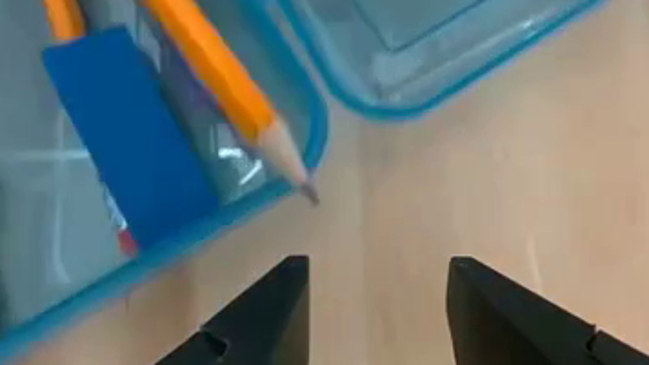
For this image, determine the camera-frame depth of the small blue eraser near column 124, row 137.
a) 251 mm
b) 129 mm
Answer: b)
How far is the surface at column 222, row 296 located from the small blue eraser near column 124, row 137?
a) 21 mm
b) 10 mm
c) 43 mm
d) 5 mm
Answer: c)
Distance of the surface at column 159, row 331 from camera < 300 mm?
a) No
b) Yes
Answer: b)
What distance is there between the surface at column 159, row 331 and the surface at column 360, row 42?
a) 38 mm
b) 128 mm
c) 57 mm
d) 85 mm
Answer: d)
